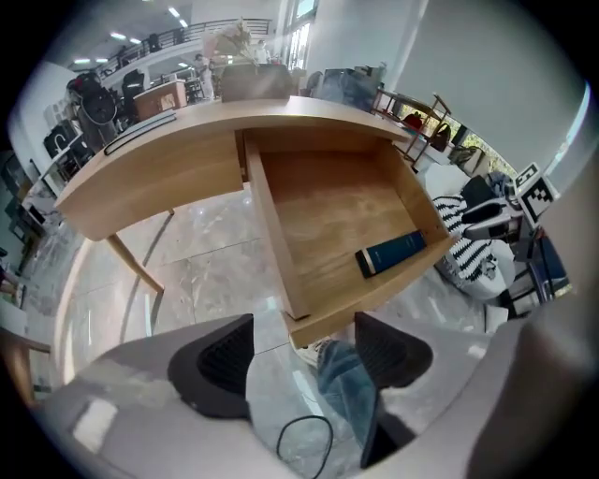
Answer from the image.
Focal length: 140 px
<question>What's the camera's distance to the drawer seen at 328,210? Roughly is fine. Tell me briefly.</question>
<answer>Seen from the camera, the drawer seen at 328,210 lies at a depth of 24 cm.</answer>
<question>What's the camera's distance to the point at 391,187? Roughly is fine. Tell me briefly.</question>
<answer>Seen from the camera, the point at 391,187 lies at a depth of 31 cm.</answer>
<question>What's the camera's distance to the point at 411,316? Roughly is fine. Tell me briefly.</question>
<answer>Seen from the camera, the point at 411,316 lies at a depth of 45 cm.</answer>
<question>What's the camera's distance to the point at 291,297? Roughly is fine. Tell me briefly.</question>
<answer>Seen from the camera, the point at 291,297 lies at a depth of 12 cm.</answer>
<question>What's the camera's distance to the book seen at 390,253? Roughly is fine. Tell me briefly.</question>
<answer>Seen from the camera, the book seen at 390,253 lies at a depth of 21 cm.</answer>
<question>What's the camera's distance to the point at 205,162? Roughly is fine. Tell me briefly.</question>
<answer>Seen from the camera, the point at 205,162 lies at a depth of 17 cm.</answer>
